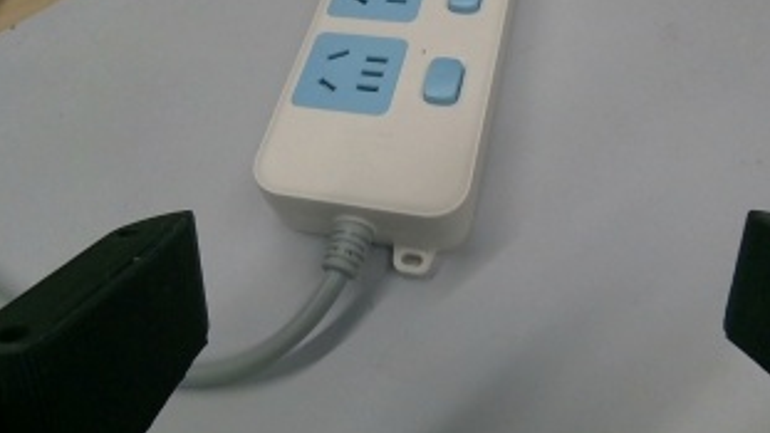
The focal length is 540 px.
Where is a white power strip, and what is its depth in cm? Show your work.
Location: (377, 137)
Opposite edges: (296, 68), (491, 105)
Span in pixels = √((491 − 296)² + (105 − 68)²) = 198 px
Real span ≈ 6.9 cm
Depth = focal length × real span ÷ span in pixels = 540 × 6.9 ÷ 198 = 18.8 cm
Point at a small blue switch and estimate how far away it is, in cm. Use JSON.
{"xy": [441, 92], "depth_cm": 17.5}
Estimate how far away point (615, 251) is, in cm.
17.7
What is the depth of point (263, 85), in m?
0.224
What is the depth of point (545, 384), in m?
0.160
